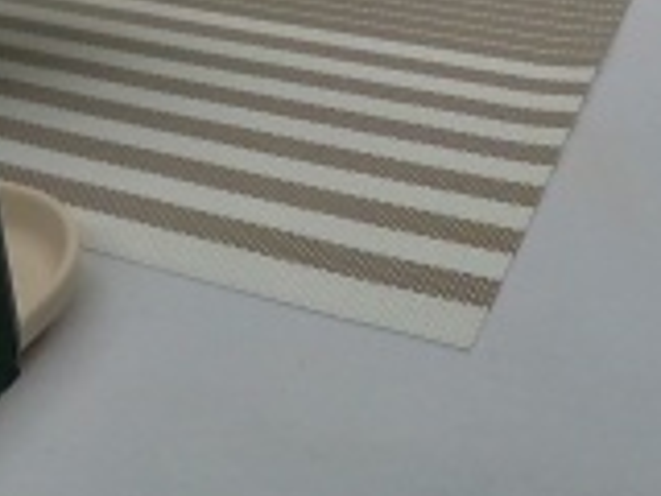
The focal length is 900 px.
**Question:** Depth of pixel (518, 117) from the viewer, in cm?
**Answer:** 28.9 centimeters or so.

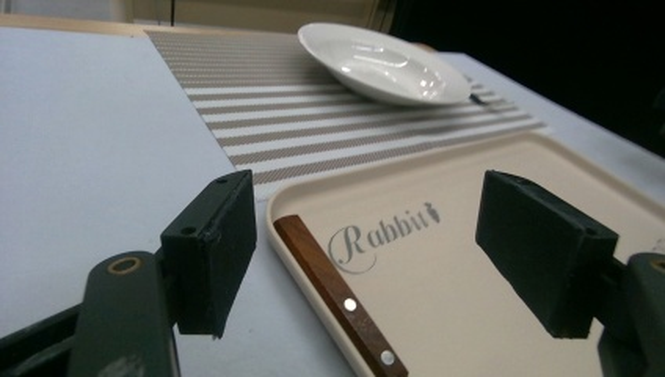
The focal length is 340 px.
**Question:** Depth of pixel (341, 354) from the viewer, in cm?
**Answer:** 15.3 centimeters or so.

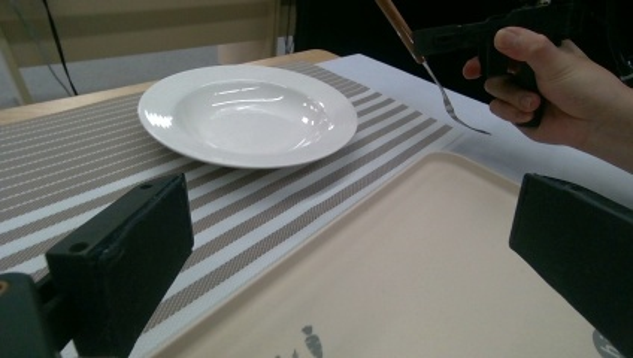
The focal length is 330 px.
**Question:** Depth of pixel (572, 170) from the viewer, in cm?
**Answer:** 37.8 centimeters or so.

